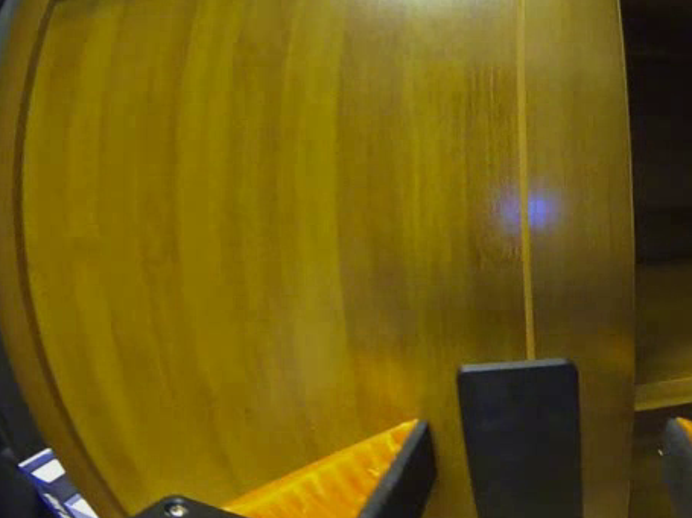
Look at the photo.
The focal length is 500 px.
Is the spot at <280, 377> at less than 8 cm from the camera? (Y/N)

N

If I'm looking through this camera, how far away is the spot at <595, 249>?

roughly 11.2 cm

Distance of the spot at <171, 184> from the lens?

roughly 14.5 cm

